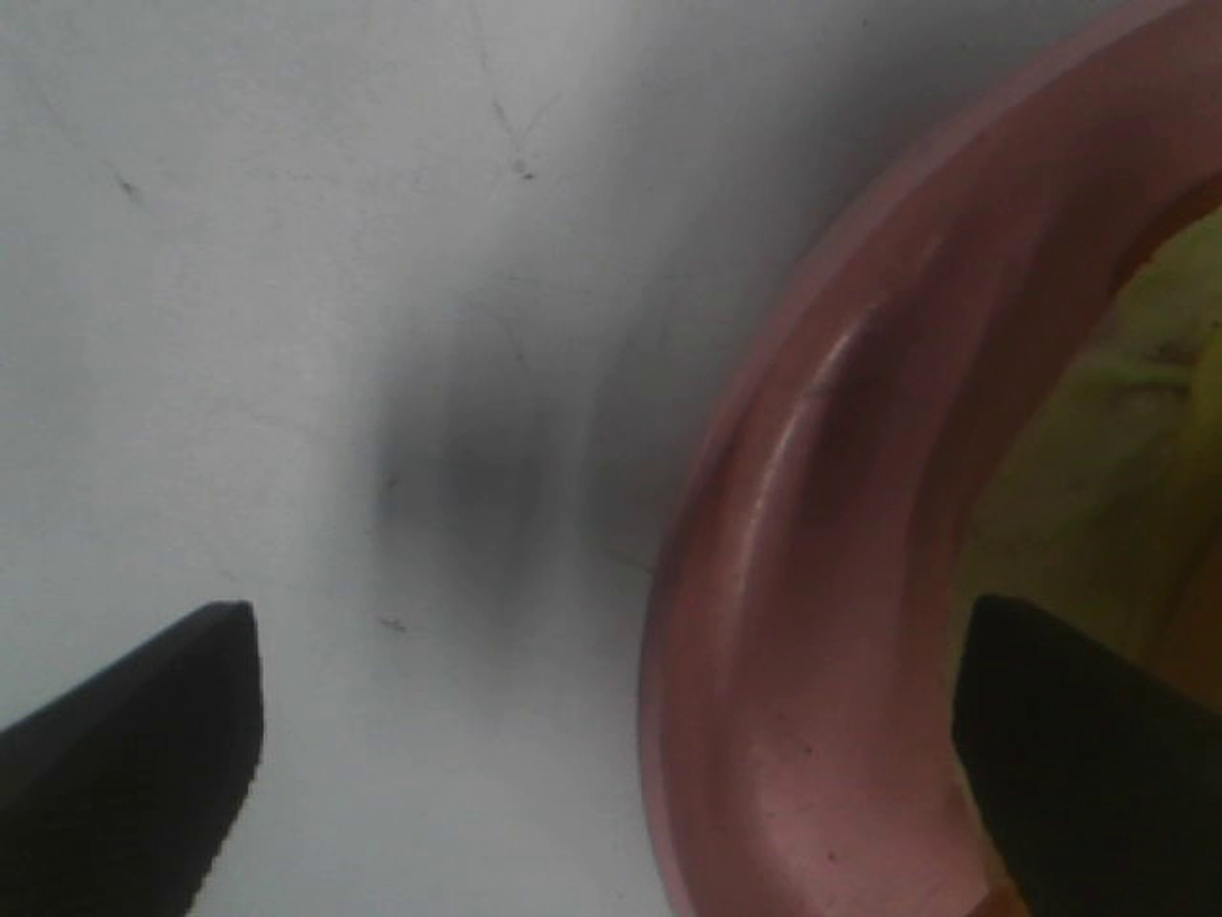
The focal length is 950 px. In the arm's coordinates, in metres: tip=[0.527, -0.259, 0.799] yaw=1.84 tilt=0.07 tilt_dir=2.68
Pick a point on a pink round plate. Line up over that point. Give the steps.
Pink round plate: at (804, 788)
Going straight down, the gripper lands at: (594, 525)
Error right in the picture ~ 0.038 m
Error up in the picture ~ -0.050 m
Picture right, in the arm's axes = (cos(yaw), sin(yaw)) = (cos(1.84), sin(1.84)) = (-0.266, 0.964)
Picture up, in the arm's axes = (-sin(yaw), cos(yaw)) = (-0.964, -0.266)
Move = error right * picture right + error up * picture up = 0.038 * (-0.266, 0.964) + (-0.050) * (-0.964, -0.266) = (0.038, 0.050) m
Goal = tip + move = (0.527, -0.259) + (0.038, 0.050) = (0.565, -0.209) m
Length of the move = sqrt(0.038**2 + 0.050**2) = 0.063 m
Lined up before moving (within 0.02 m)? 0.063 >= 0.02, so no
